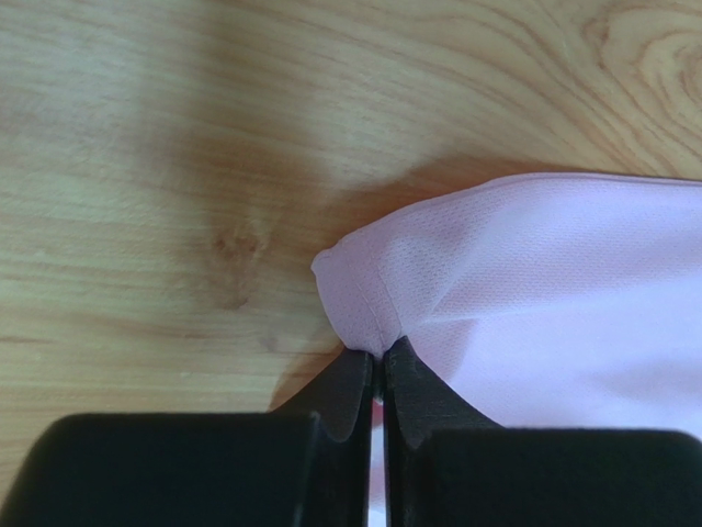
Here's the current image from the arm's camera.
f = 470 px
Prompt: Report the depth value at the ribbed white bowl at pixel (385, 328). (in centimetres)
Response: No ribbed white bowl in this image.

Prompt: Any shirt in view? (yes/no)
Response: Yes.

